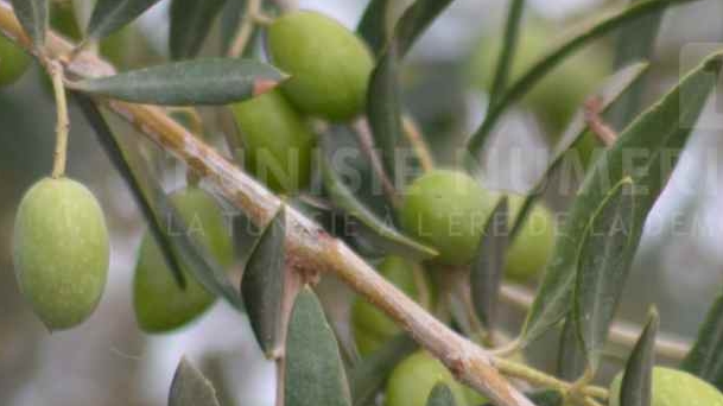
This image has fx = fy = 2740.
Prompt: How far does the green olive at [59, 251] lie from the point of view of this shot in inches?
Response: 14.4

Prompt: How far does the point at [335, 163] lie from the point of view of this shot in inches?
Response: 16.4

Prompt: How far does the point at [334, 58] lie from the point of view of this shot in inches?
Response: 15.9

